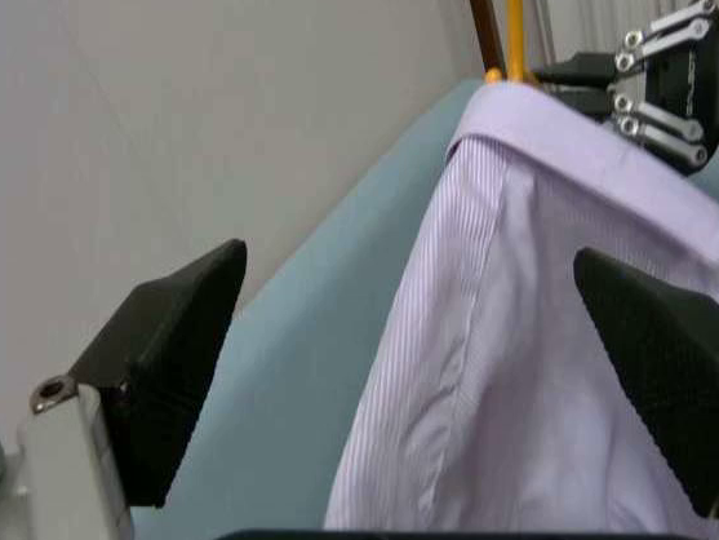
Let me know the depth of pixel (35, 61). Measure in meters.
I'd say 0.479 meters.
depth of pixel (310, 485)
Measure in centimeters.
Approximately 68.3 centimeters.
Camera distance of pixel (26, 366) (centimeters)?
Depth: 49.4 centimeters.
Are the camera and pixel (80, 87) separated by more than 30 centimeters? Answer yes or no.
yes
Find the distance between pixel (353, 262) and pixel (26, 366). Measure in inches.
About 17.4 inches, straight-line.
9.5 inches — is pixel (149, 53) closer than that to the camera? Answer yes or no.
no
